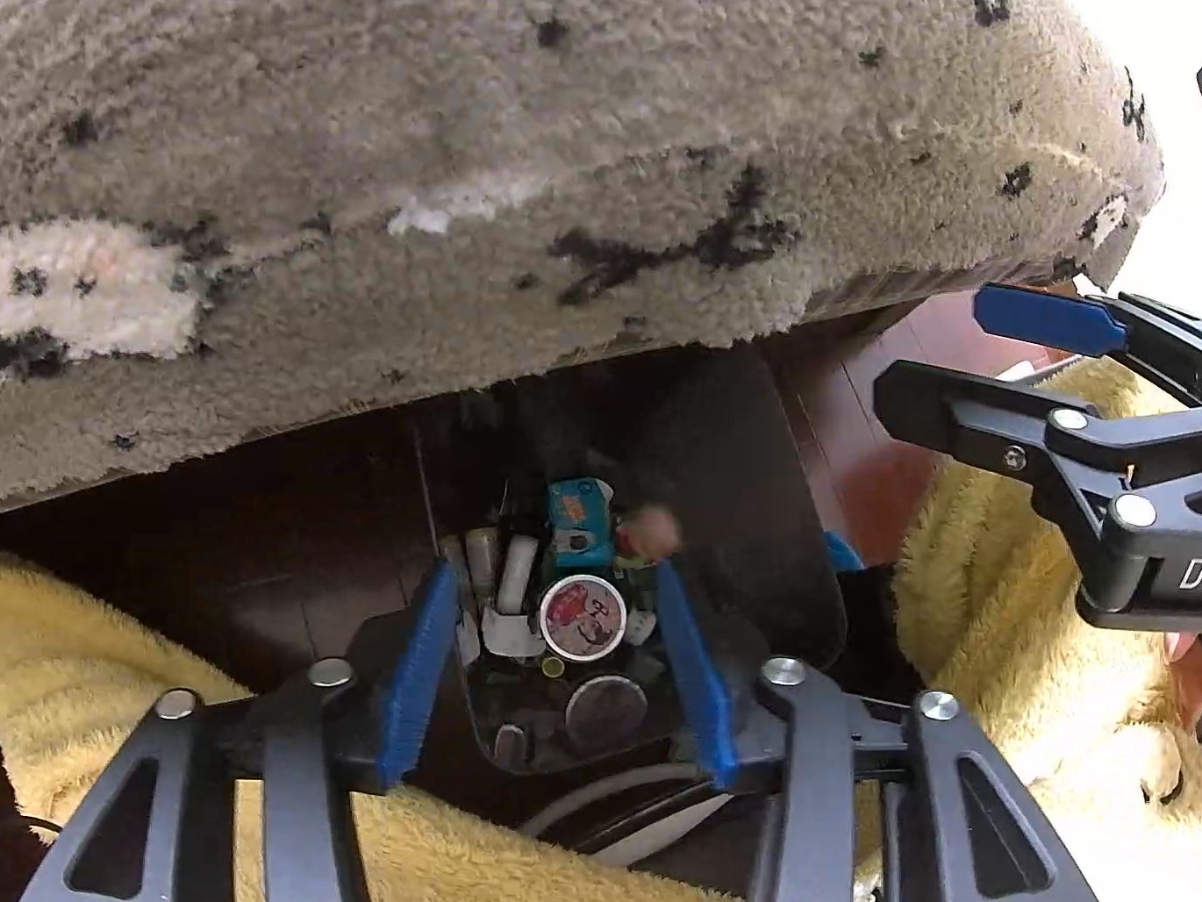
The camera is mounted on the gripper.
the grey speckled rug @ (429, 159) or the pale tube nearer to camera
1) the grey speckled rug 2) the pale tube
1)
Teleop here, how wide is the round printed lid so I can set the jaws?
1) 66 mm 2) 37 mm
1)
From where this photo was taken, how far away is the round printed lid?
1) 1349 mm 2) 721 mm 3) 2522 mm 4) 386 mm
4)
